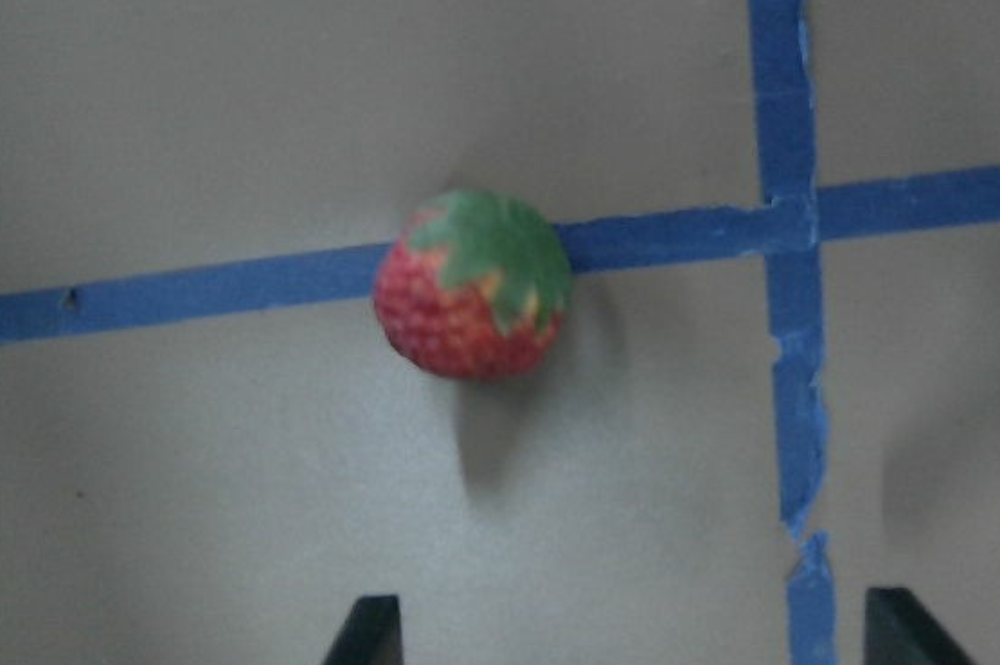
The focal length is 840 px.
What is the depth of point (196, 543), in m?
0.18
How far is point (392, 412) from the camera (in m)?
0.16
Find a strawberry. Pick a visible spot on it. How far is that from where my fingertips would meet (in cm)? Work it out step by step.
Where the fingertips would meet: at (628, 617), depth ≈ 16.0 cm
Strawberry: at (473, 286), depth ≈ 13.8 cm
Ahead = object depth - fingertip depth = 13.8 - 16.0 = -2.2 cm
Right of the fingertips ≈ -2.7 cm
Down from the fingertips ≈ -6.3 cm
Total distance = √(ahead² + right² + down²) = √((-2.2)² + (-2.7)² + (-6.3)²) = 7.2 cm
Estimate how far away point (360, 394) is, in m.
0.16
